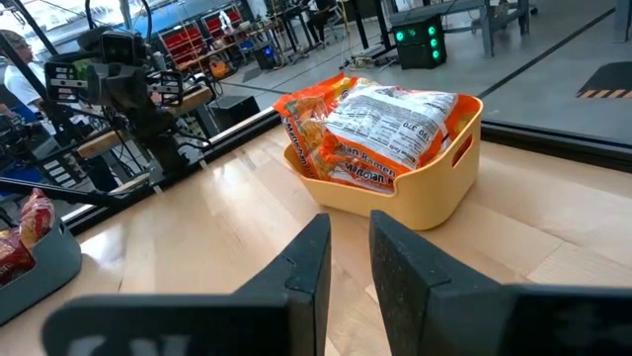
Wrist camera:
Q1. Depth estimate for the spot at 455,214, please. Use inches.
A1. It's roughly 12 inches from the lens.

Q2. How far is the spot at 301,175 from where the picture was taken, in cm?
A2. About 38 centimeters from the camera.

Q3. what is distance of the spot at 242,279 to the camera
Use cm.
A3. Depth: 34 centimeters.

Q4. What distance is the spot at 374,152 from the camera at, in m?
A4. Somewhere near 0.29 meters.

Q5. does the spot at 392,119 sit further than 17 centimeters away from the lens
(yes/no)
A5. yes

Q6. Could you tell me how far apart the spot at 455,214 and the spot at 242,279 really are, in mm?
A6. Looks like 227 millimeters.

